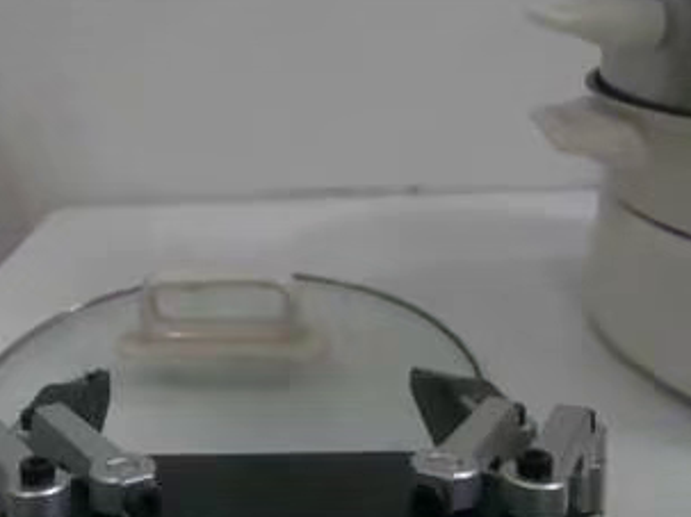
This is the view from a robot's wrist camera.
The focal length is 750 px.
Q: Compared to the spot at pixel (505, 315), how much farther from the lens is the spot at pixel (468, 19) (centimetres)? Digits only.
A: 17.8
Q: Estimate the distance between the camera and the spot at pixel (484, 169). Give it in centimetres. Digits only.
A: 74.1
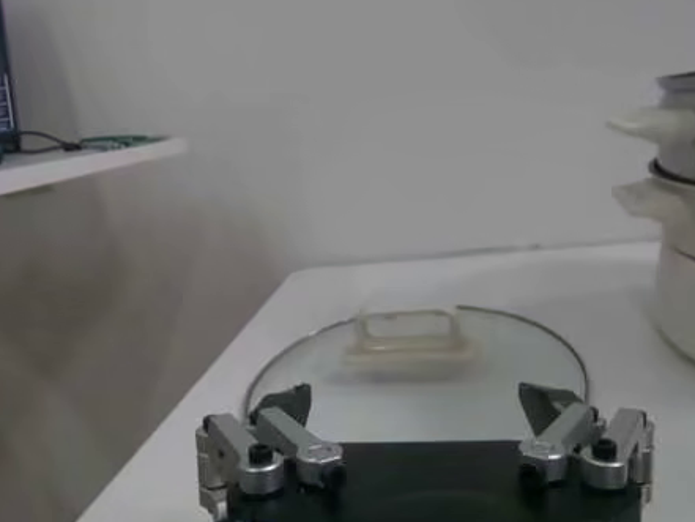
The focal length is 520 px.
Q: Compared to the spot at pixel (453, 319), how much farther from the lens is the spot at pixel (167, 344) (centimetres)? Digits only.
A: 49.4
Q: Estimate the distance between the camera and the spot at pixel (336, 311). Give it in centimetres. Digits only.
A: 61.7
